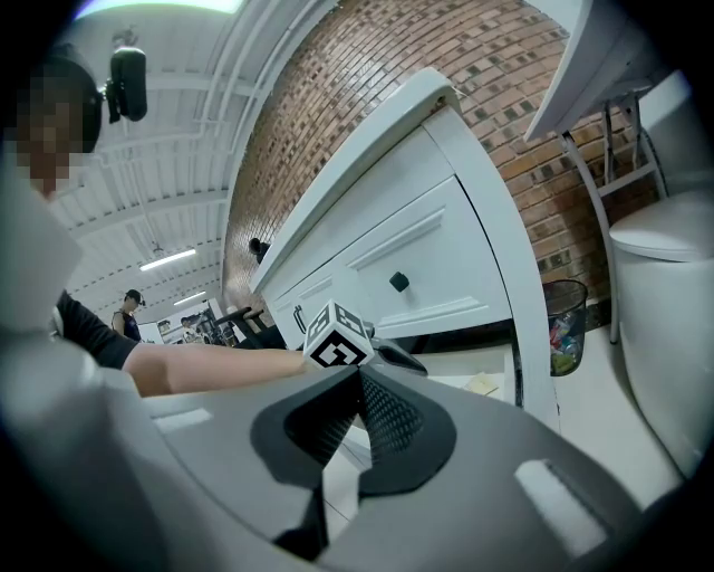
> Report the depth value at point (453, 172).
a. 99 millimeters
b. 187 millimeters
b. 187 millimeters
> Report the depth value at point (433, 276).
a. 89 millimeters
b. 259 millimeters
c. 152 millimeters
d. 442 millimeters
b. 259 millimeters
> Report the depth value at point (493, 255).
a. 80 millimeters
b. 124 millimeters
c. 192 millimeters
c. 192 millimeters
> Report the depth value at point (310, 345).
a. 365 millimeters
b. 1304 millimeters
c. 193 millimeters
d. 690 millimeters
c. 193 millimeters
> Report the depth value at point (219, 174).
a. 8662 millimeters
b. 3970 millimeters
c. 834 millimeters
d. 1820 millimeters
d. 1820 millimeters
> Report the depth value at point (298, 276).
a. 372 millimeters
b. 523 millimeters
b. 523 millimeters
